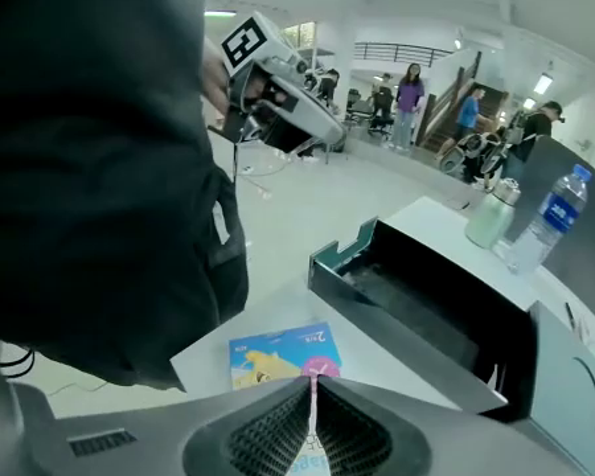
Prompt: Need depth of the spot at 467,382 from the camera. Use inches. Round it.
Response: Roughly 4 inches

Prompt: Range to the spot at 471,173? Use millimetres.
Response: Roughly 2222 millimetres

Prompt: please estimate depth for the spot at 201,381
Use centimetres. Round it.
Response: Roughly 13 centimetres

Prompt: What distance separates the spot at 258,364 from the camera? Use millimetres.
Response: Roughly 133 millimetres

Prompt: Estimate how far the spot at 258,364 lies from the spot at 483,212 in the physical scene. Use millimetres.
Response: Roughly 445 millimetres

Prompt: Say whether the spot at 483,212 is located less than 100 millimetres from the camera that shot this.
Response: No

